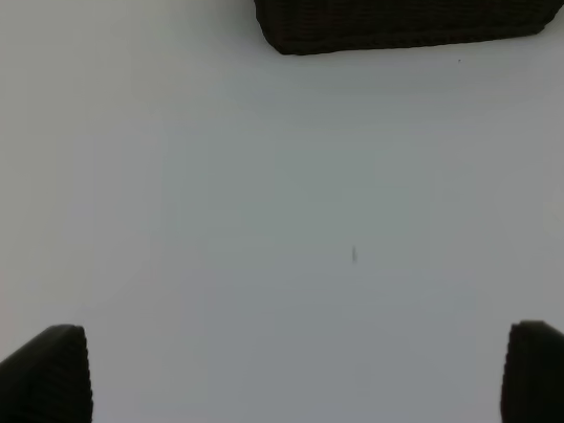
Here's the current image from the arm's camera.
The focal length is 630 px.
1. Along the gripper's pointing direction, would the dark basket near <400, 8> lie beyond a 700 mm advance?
No.
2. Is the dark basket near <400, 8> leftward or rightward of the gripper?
right
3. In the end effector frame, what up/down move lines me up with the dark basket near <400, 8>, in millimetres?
up 12
